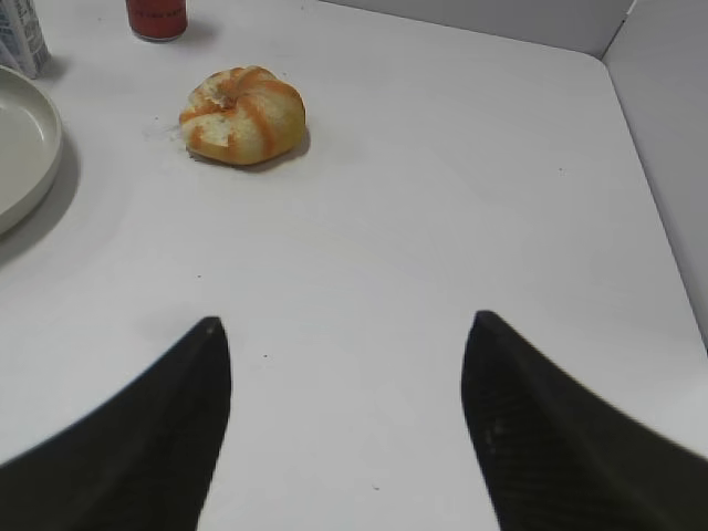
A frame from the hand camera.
I'm wondering how far the surface at x=226, y=23 is from the surface at x=367, y=212.
1: 0.187 metres
2: 0.282 metres
3: 0.424 metres
Answer:
2
I'm wondering how far the surface at x=454, y=114 is from the surface at x=283, y=87.
1: 0.276 metres
2: 0.158 metres
3: 0.090 metres
4: 0.481 metres
Answer:
2
I'm wondering how far the surface at x=261, y=370 is from the surface at x=310, y=152.
1: 1.983 metres
2: 0.188 metres
3: 0.905 metres
4: 0.413 metres
Answer:
2
Can you tell how far the surface at x=283, y=87 is from the camera?
1: 0.200 metres
2: 0.404 metres
Answer:
2
The surface at x=226, y=23 and the surface at x=310, y=152: which one is nearer to the camera?
1: the surface at x=226, y=23
2: the surface at x=310, y=152
Answer:
2
For the surface at x=261, y=370 and the surface at x=454, y=114, whose distance to the camera is larger?
1: the surface at x=261, y=370
2: the surface at x=454, y=114
Answer:
2
